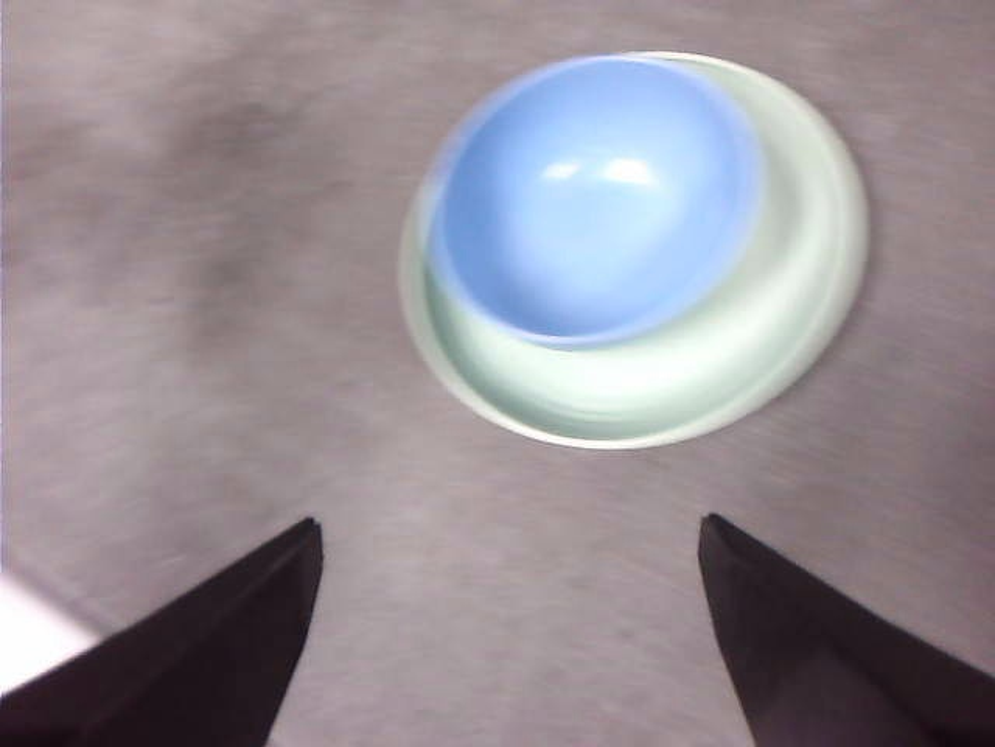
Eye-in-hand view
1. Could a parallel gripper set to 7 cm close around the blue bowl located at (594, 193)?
No
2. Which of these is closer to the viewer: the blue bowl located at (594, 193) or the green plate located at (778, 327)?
The green plate
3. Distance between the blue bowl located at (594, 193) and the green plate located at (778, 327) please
Approximately 11.6 cm
